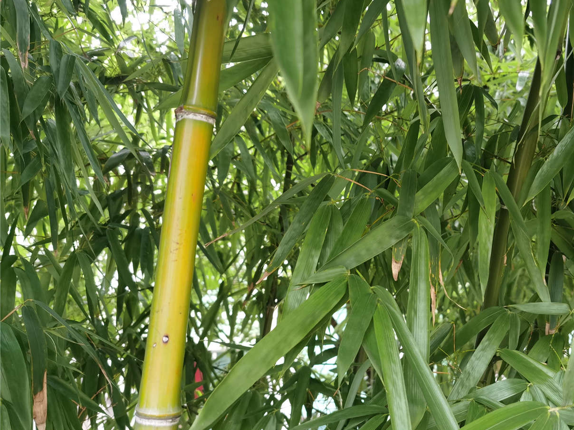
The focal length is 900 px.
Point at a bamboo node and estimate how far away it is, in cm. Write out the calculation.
Pixel: (156, 420)
Edges: (134, 418), (179, 420)
Size in the image = √((179 − 134)² + (420 − 418)²) = 45 px
Real size ≈ 4.7 cm
Depth = focal length × real size ÷ size in the image = 900 × 4.7 ÷ 45 = 94.0 cm
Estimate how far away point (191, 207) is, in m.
0.936
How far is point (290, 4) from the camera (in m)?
0.783
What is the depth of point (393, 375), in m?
0.947
